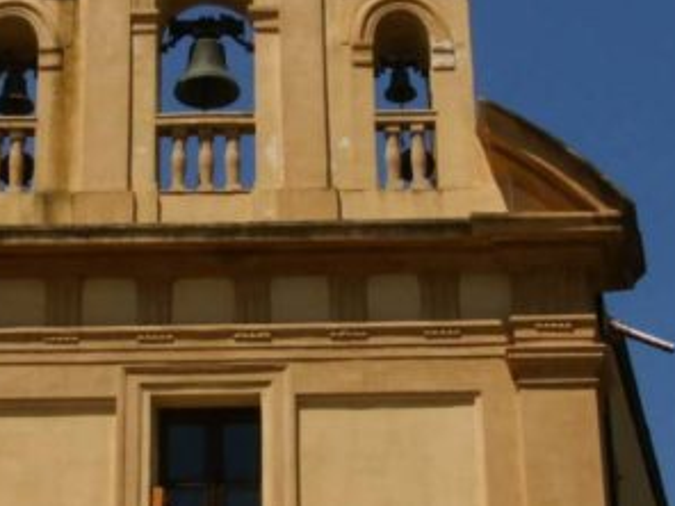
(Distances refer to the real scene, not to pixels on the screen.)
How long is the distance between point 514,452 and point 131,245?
3.64 m

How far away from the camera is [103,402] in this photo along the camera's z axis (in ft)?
65.6

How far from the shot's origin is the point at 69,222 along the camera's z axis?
815 inches

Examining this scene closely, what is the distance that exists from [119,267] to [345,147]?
2284 millimetres

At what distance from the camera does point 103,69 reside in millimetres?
21506

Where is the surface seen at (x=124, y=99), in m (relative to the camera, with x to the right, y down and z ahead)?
(-1.88, -1.36, 21.38)

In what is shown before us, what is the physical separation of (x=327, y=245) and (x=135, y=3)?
314cm

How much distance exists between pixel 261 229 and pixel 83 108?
86.0 inches

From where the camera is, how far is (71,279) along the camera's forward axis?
20.5m

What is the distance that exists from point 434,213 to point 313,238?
3.77 feet

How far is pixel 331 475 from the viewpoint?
64.8 feet

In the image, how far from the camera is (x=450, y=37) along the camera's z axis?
21719mm

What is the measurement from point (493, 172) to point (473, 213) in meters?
0.63

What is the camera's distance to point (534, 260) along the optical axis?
67.2ft

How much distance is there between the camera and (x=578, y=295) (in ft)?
67.1

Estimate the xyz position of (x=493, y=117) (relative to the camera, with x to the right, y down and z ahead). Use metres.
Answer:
(1.33, -1.16, 20.85)

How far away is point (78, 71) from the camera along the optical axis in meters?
21.6

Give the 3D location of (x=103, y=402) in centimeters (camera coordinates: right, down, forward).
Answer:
(-194, 124, 1999)
